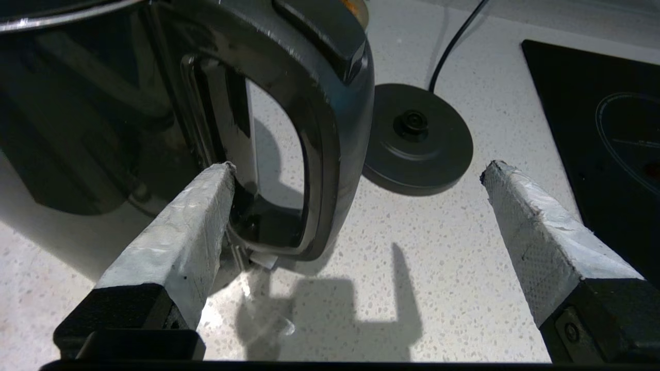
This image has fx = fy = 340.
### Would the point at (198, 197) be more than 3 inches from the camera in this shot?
yes

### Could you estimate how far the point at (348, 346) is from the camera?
25.0 centimeters

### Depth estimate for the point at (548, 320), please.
8.3 centimeters

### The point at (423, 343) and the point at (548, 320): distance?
19.6 centimeters

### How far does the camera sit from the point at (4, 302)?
23.0 centimeters

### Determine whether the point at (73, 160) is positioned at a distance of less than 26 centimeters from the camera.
yes

